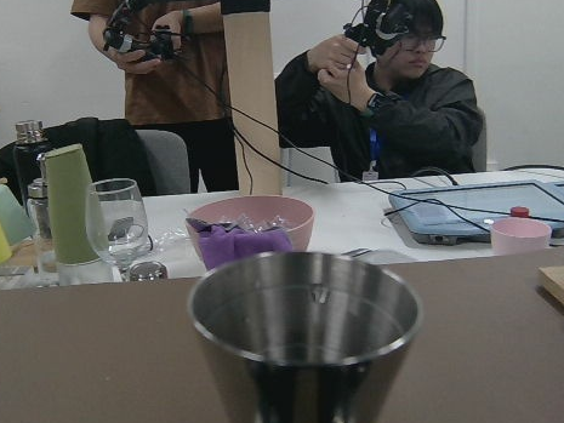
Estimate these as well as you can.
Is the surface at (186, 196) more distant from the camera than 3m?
no

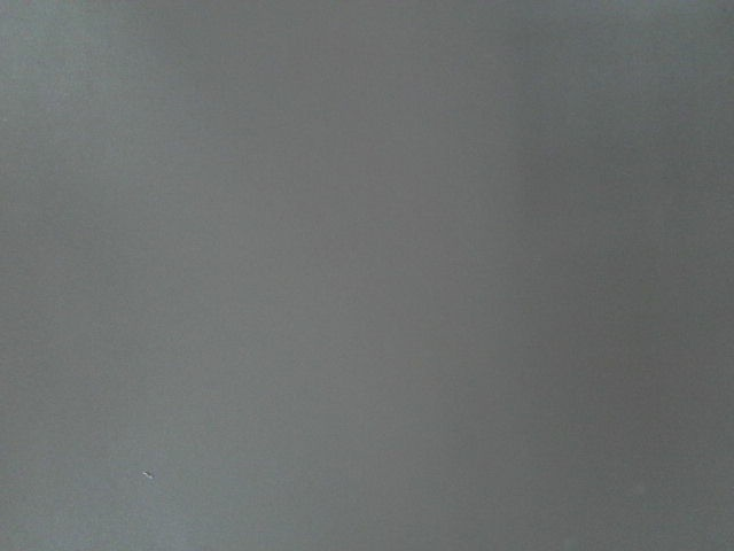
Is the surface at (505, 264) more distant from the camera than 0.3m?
yes

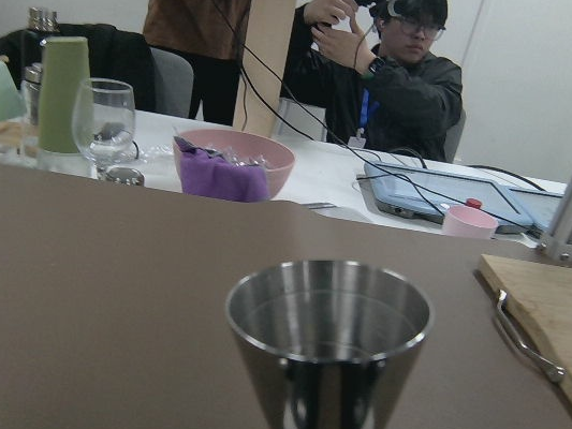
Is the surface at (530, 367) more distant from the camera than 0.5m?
no

